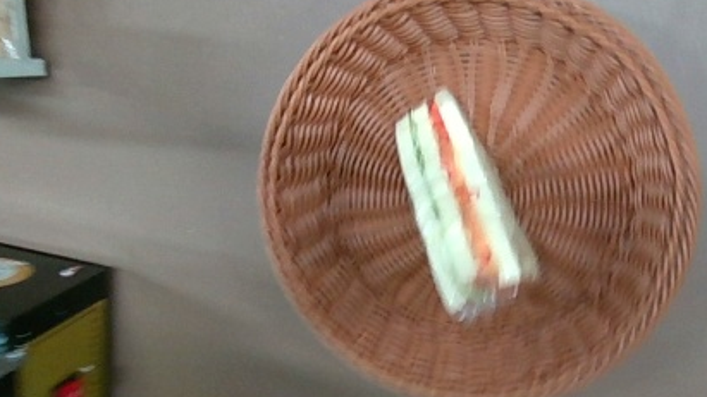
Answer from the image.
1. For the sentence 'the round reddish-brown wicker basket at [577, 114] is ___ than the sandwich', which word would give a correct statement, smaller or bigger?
Bigger
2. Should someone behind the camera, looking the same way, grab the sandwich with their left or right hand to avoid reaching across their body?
Right
